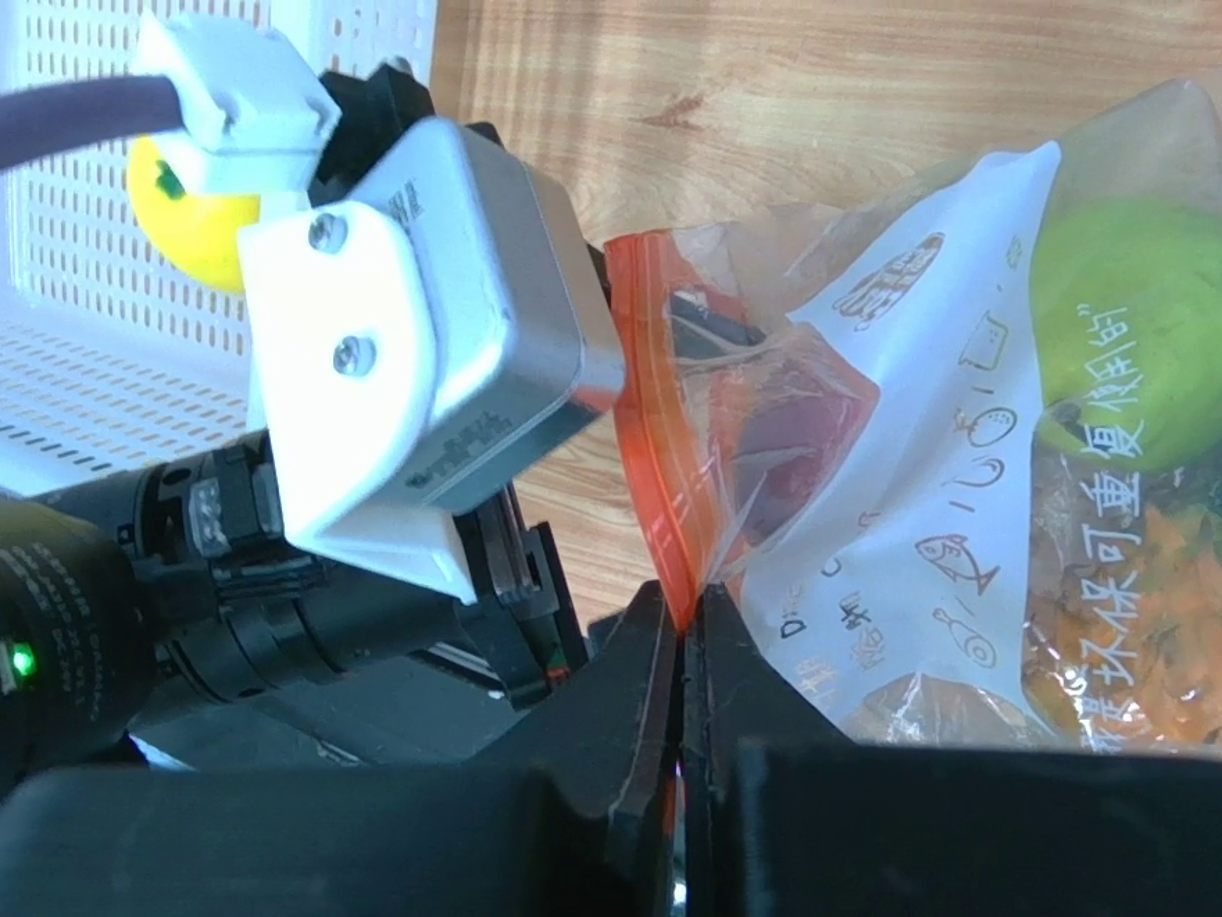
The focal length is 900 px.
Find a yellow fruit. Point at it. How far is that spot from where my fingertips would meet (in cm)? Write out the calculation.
Where the fingertips would meet: pixel (674, 600), depth ≈ 14.9 cm
Yellow fruit: pixel (1156, 282), depth ≈ 24.3 cm
Ahead = object depth − fingertip depth = 24.3 − 14.9 = 9.4 cm
Right of the fingertips ≈ 13.1 cm
Down from the fingertips ≈ -7.6 cm
Distance = √(ahead² + right² + down²) = √(9.4² + 13.1² + (-7.6)²) = 17.8 cm
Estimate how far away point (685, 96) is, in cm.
31.2
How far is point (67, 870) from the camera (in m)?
0.032
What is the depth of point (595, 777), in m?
0.073
